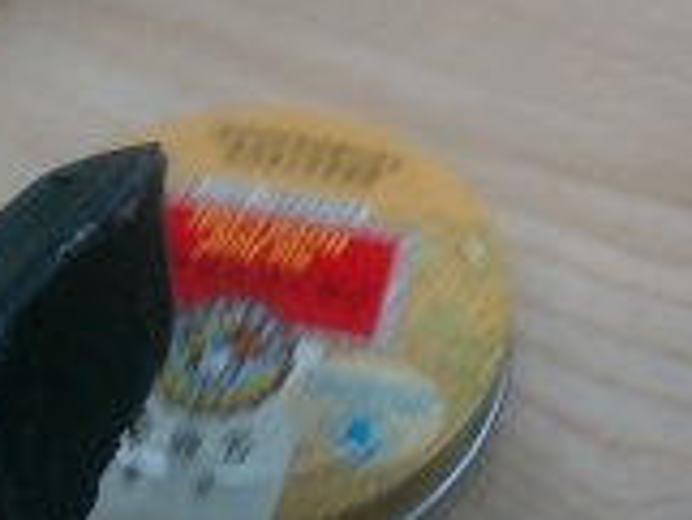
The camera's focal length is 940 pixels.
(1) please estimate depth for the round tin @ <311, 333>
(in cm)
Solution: roughly 12.2 cm
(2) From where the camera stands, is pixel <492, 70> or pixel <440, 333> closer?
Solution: pixel <440, 333>
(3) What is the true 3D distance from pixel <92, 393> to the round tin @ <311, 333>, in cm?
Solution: roughly 4.4 cm
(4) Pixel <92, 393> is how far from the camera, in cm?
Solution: roughly 8.2 cm
